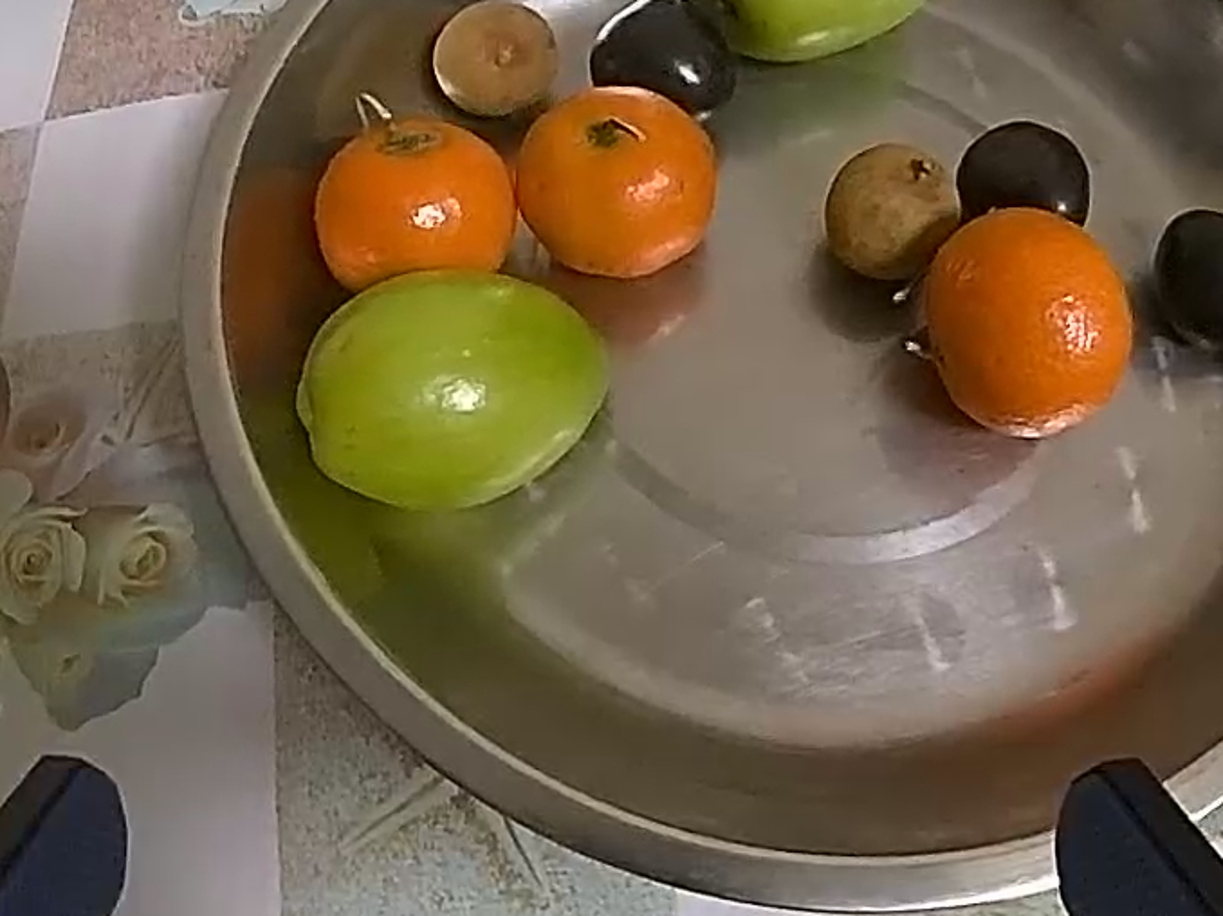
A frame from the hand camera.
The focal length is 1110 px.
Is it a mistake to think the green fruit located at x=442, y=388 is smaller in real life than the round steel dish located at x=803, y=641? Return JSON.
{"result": "no"}
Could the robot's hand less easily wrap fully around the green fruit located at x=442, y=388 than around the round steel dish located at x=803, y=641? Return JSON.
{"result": "no"}
